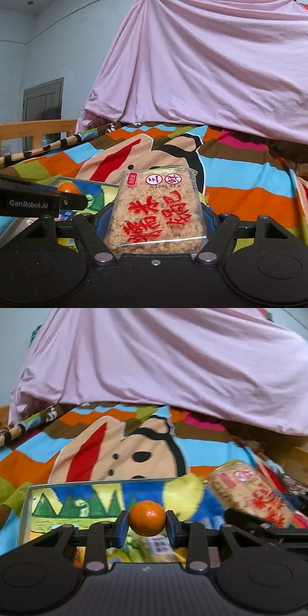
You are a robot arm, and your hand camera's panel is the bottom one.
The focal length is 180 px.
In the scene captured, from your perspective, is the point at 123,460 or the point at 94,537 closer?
the point at 94,537

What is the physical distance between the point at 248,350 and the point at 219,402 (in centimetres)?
24.7

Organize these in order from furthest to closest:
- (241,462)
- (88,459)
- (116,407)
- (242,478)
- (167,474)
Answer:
1. (116,407)
2. (167,474)
3. (88,459)
4. (241,462)
5. (242,478)

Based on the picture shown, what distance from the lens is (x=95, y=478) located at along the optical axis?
32.1 centimetres

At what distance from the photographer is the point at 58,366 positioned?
54.2 cm

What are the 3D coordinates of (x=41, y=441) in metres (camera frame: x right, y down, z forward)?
(-0.263, -0.051, 0.351)

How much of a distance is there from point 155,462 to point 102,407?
10.13 inches

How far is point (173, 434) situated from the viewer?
46.0 centimetres

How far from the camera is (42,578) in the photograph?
4.1cm

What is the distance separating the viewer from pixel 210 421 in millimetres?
557

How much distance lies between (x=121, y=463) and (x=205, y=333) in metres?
0.569

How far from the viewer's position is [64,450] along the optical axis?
32.9 centimetres

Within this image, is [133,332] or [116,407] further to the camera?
[133,332]

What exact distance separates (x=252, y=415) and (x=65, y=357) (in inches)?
29.24

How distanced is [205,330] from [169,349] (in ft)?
0.540

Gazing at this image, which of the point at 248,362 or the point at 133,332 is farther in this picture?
the point at 133,332

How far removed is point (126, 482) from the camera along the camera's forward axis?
33.0 centimetres

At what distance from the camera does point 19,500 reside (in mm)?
223

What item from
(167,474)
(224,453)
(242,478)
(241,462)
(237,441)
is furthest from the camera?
(237,441)

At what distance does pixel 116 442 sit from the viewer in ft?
1.280

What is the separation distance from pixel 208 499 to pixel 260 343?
614mm

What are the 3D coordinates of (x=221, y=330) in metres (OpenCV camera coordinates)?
(0.255, -0.494, 0.485)

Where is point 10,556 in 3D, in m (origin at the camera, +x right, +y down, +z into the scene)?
(-0.061, 0.039, 0.047)
